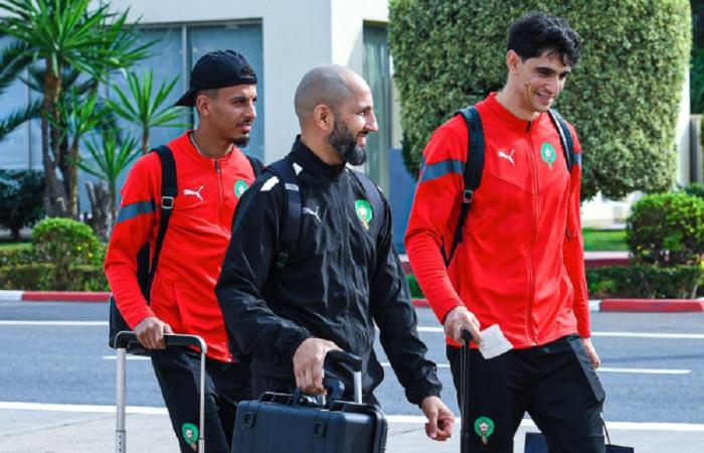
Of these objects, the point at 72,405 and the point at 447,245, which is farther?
the point at 72,405

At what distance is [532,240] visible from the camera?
5.38m

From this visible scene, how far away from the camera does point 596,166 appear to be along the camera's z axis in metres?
20.6

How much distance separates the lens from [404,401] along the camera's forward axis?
1094 cm

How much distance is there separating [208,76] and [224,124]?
7.4 inches

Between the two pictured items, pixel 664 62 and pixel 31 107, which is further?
pixel 31 107

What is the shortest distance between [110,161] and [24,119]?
14.9 ft

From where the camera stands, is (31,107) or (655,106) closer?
(655,106)

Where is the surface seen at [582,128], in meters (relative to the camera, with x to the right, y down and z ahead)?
(2.99, -1.27, 20.61)

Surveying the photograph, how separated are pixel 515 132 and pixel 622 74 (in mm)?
15449

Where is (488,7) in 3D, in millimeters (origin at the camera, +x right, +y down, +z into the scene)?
(1785, -2865, 20859)

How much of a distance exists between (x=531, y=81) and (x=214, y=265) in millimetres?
1348

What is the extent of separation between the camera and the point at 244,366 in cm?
570

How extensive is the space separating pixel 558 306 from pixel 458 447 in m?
3.64

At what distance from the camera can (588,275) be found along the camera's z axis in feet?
62.2

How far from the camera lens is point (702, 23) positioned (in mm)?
49781

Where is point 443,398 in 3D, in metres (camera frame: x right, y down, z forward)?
(0.63, 1.19, 11.02)

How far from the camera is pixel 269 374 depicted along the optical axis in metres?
4.41

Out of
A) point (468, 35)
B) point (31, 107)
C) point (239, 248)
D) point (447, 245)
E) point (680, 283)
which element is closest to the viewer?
point (239, 248)

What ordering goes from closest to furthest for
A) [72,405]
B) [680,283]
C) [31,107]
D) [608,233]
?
[72,405]
[680,283]
[31,107]
[608,233]

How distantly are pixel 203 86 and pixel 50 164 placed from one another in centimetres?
1709

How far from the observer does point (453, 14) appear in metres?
21.3

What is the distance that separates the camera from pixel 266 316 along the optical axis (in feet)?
14.1
